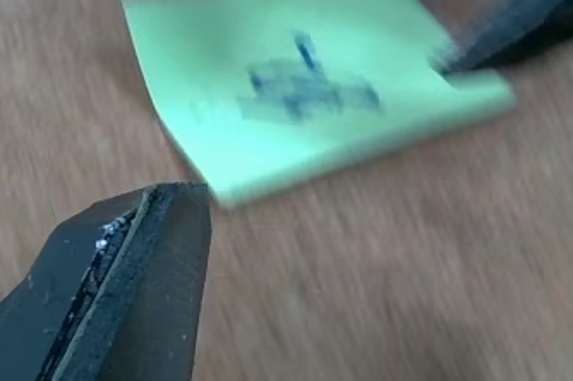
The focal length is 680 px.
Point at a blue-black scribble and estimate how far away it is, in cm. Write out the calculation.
Position in the image: (295, 91)
Edges: (249, 78), (359, 78)
Size in pixels = 359 − 249 = 110 px
Real size ≈ 2.7 cm
Depth = focal length × real size / size in pixels = 680 × 2.7 / 110 = 16.7 cm
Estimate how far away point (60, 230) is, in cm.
7.5
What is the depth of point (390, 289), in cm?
12.8
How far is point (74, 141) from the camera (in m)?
0.135
